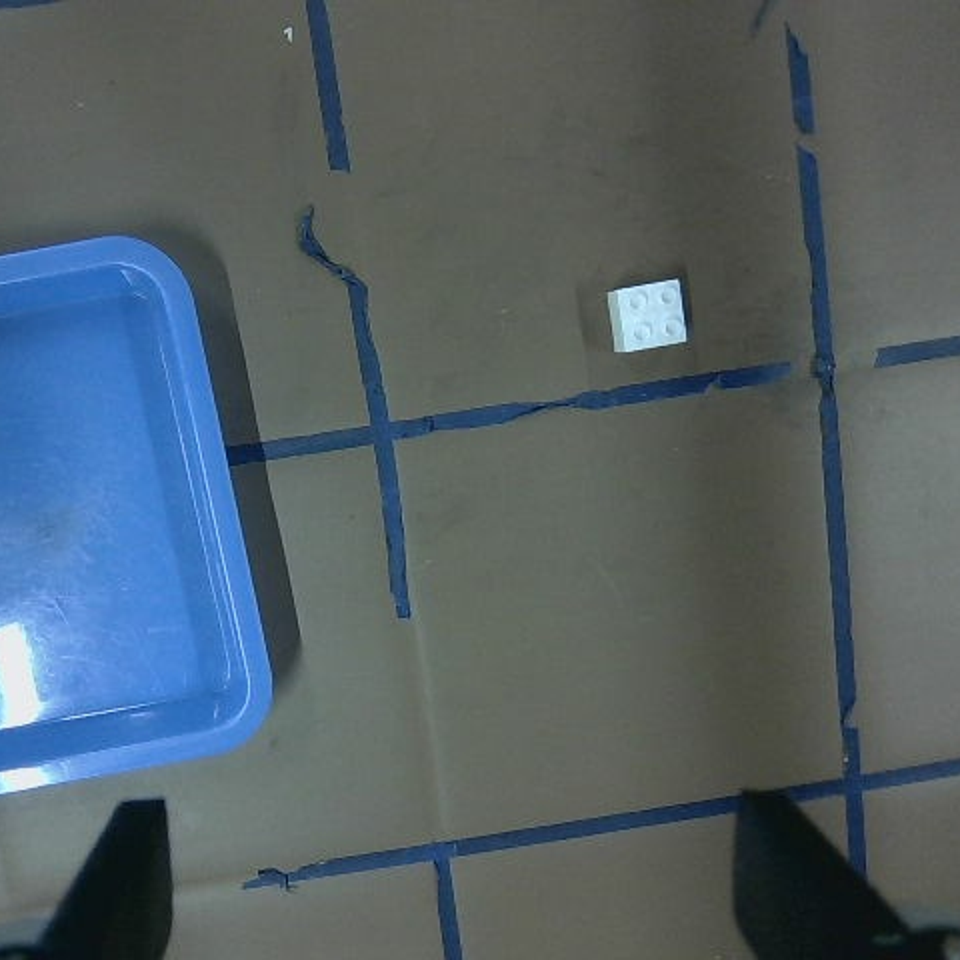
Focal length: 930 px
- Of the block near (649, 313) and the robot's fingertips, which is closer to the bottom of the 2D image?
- The robot's fingertips are closer to the bottom edge than the block near (649, 313).
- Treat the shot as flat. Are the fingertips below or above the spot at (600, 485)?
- The fingertips appear below the spot at (600, 485) in the shot.
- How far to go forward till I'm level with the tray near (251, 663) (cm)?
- 30.7 cm ahead.
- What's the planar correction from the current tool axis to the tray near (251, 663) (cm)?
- You'd move 7.8 cm left and 7.0 cm down.
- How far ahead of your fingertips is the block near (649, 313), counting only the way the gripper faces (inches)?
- About 12.5 in along the axis.
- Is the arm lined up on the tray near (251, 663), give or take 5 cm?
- no
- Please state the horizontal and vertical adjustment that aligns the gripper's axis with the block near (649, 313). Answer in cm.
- Shift 12.2 cm right and 10.7 cm up.
